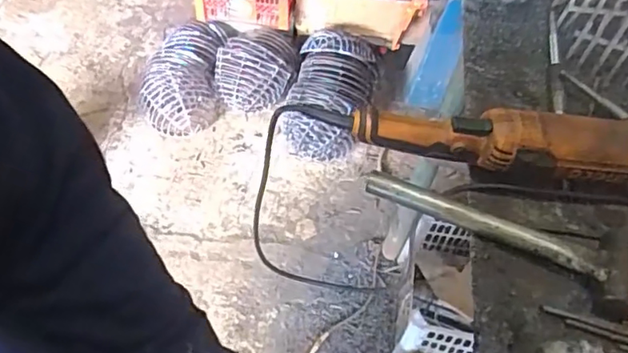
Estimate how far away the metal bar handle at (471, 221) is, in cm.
50.8
